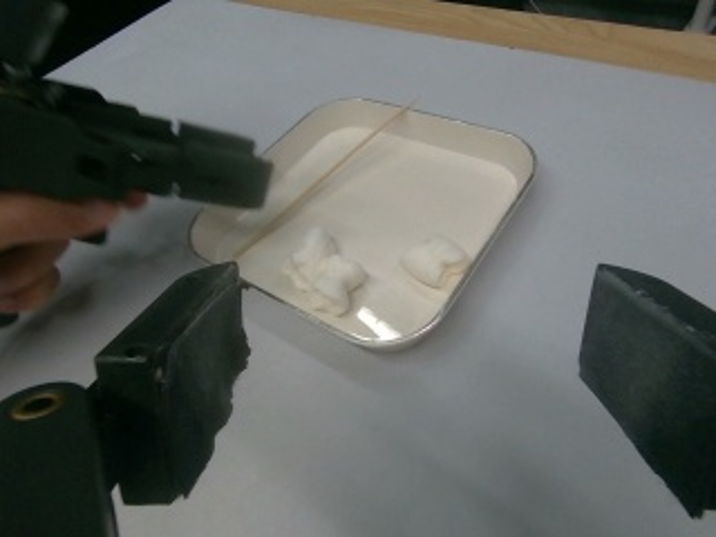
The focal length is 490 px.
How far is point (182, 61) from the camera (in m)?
0.439
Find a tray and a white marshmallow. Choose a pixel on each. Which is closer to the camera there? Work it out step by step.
Tray: pixel (435, 180), depth ~ 27.8 cm
White marshmallow: pixel (435, 260), depth ~ 22.8 cm
Depths: 22.8 < 27.8
Closer: white marshmallow
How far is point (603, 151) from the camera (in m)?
0.273
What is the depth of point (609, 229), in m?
0.237
